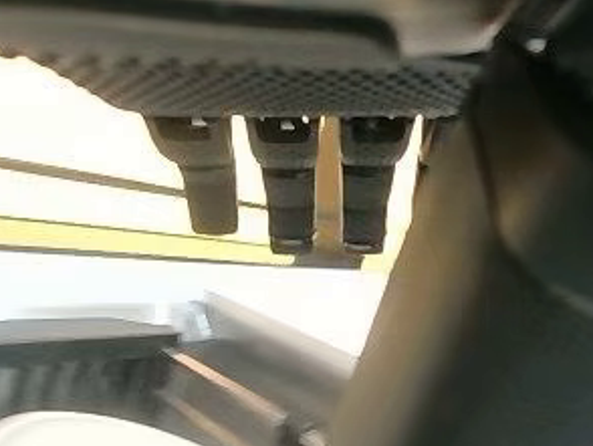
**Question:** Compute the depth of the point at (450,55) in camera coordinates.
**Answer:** Approximately 2.6 in.

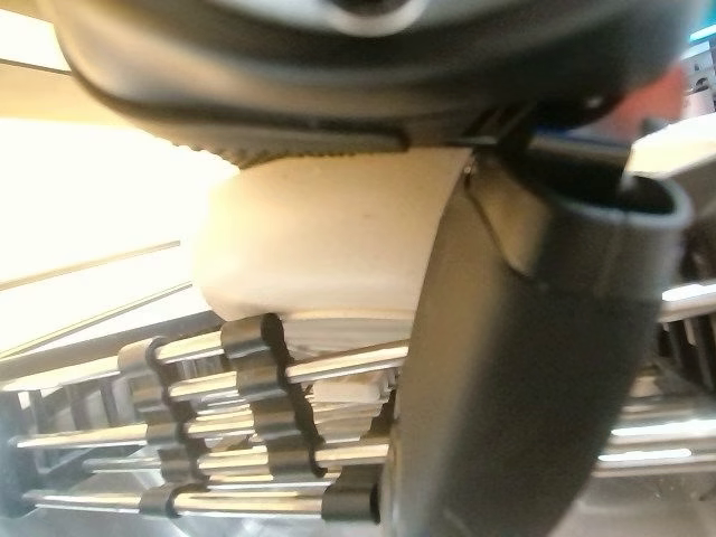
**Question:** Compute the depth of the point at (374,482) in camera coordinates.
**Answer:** Approximately 3.5 in.

